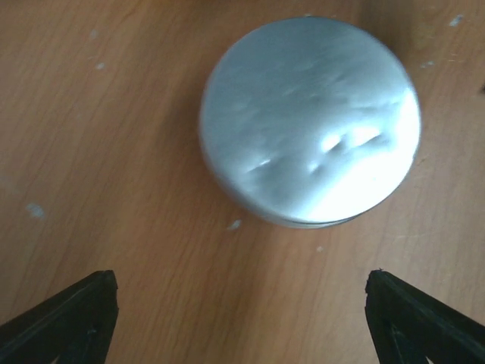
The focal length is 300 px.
Measured along the approach axis, the fingertips are short of the round metal lid by 0.04 metres.
Relative to where the jaws point in the wrist view, the round metal lid is 0.04 metres up.
Horizontally, the round metal lid is offset from the gripper to the right.
